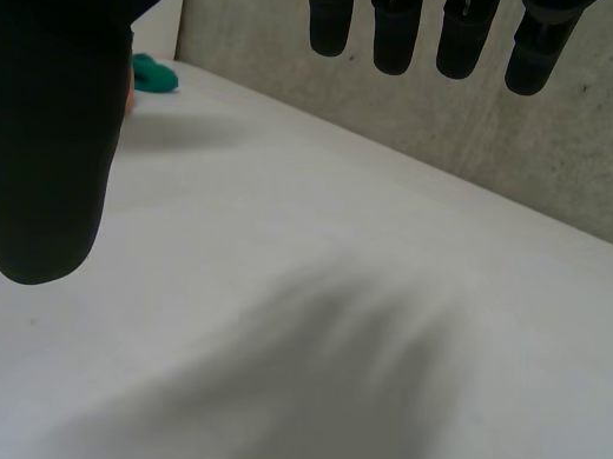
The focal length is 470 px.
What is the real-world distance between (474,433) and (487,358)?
61 millimetres

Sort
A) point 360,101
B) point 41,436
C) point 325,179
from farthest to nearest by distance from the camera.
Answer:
point 360,101
point 325,179
point 41,436

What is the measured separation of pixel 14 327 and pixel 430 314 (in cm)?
21.2

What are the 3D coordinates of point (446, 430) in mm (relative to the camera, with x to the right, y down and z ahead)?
(61, 87, 199)

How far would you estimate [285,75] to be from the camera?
768mm

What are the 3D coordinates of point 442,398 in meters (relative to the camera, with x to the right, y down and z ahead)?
(0.064, 0.080, 0.217)

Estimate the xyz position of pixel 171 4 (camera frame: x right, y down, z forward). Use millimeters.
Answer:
(-240, -402, 826)

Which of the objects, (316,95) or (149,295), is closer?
(149,295)

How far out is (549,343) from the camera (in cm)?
28.7

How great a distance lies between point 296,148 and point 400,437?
1.223 feet

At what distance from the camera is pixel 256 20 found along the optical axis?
77.6 cm

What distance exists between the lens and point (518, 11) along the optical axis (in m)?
0.56

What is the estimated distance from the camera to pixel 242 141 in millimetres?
483

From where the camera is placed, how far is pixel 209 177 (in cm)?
37.1

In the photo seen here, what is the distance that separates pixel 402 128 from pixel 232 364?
0.55 m

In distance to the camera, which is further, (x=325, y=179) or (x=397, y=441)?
(x=325, y=179)

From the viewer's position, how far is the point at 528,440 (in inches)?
8.12

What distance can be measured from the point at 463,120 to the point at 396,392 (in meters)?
0.50

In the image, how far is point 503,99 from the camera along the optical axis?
589 mm

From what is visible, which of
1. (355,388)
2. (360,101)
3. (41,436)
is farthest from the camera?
(360,101)

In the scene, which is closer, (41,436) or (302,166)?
(41,436)

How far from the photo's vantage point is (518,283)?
0.35 meters

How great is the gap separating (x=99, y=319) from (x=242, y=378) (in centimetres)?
6.7
